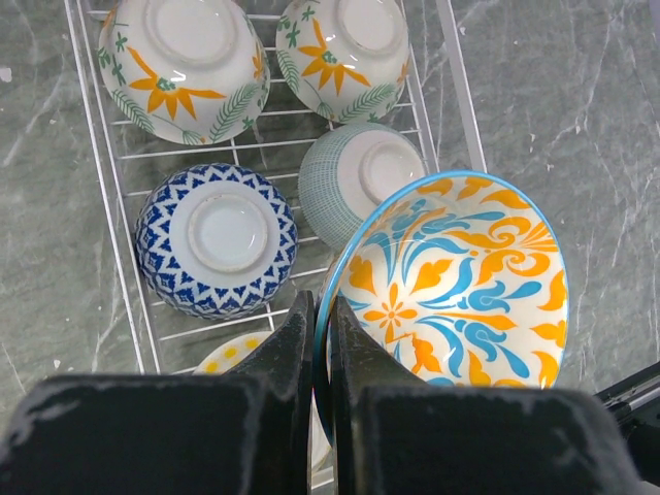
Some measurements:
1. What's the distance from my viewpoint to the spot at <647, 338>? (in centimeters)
about 51.9 centimeters
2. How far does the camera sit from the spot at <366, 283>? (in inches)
about 7.0 inches
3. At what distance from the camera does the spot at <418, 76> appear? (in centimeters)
about 42.6 centimeters
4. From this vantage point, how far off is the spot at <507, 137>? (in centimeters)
about 46.1 centimeters
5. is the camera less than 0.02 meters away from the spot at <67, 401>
no
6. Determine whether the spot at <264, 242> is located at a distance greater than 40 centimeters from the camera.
no
